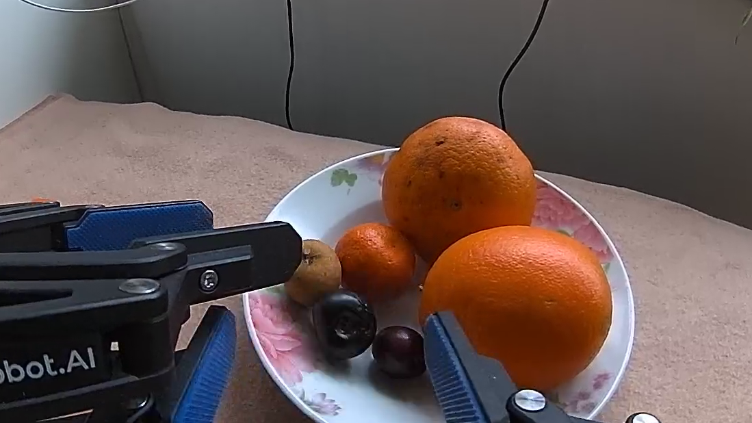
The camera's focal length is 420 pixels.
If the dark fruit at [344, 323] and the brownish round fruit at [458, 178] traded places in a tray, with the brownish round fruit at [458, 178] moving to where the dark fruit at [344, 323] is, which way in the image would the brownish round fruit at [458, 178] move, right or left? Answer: Left.
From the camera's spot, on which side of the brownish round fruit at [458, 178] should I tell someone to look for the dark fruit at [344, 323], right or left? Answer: Left.
